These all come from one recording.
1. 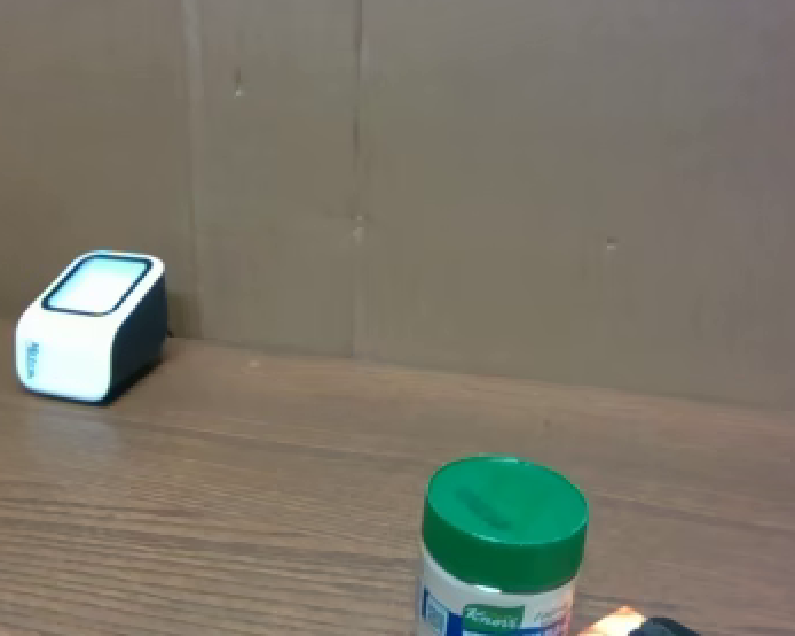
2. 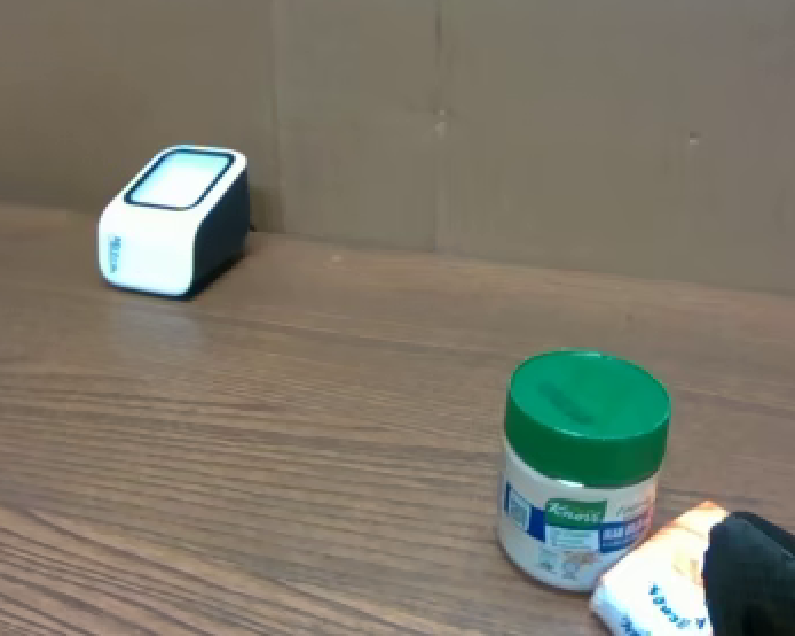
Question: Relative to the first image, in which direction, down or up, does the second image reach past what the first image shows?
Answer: down

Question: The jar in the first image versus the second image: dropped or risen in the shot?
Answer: dropped

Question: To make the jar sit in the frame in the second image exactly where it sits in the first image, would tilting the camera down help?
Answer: no

